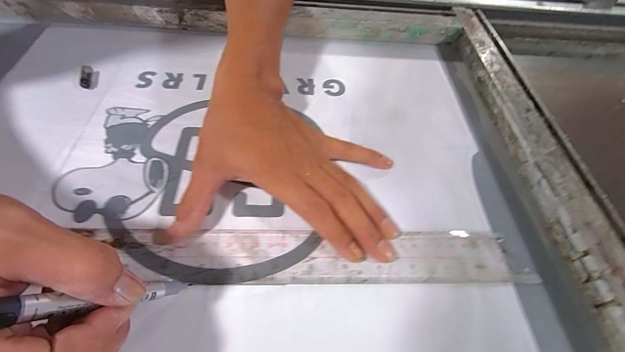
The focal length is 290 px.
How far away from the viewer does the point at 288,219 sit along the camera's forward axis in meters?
0.23

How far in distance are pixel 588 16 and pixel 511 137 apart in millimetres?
333

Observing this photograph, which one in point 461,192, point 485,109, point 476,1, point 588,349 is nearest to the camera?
point 588,349

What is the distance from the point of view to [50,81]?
0.967 ft

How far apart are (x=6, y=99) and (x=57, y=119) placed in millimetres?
62

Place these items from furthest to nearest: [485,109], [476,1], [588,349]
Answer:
[476,1]
[485,109]
[588,349]

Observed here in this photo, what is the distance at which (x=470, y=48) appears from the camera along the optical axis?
359 mm

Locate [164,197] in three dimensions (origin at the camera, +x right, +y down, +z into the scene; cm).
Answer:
(-12.0, 1.7, 23.8)

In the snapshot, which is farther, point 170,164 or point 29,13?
point 29,13

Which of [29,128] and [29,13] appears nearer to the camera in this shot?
[29,128]

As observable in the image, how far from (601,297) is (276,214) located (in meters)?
0.23

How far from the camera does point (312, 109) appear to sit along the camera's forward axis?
0.31 m

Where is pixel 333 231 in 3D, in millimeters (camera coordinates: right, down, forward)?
(15, 40, 212)

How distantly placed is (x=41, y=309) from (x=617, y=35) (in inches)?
27.50

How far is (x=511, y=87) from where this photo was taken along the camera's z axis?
310 millimetres

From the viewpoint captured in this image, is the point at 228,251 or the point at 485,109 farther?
the point at 485,109

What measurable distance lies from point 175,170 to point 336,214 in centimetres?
14.4

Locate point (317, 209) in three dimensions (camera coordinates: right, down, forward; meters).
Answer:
(0.003, 0.023, 0.206)

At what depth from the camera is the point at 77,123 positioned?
0.892ft

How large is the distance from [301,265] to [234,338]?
6.3 centimetres

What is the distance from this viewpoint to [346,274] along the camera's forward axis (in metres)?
0.21

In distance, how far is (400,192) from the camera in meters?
0.26

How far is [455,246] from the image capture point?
229 mm
